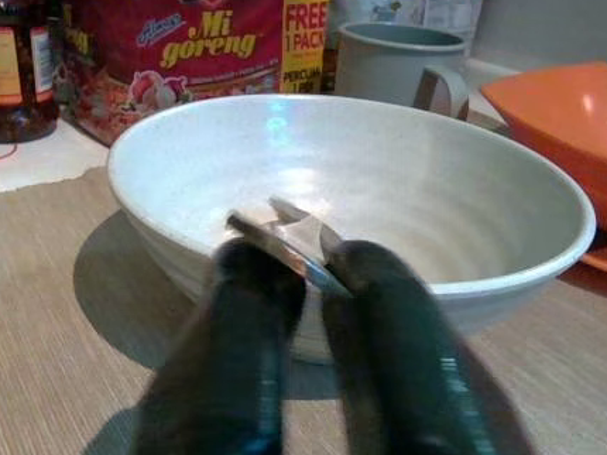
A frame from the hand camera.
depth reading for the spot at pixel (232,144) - 258 mm
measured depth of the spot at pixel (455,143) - 257 mm
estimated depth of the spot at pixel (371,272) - 87 mm
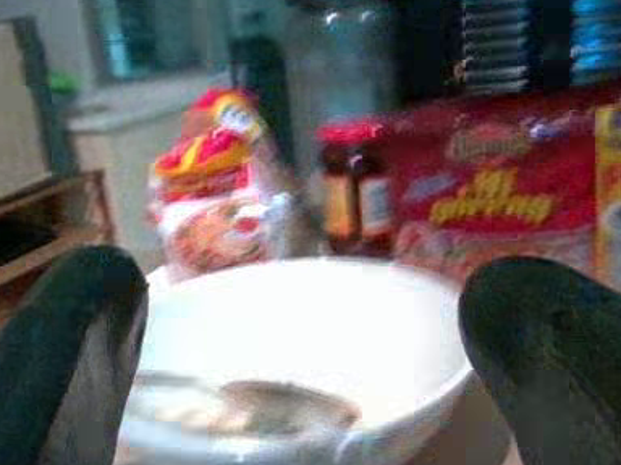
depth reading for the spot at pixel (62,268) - 86 mm
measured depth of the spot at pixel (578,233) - 396 mm
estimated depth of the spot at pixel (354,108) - 552 mm
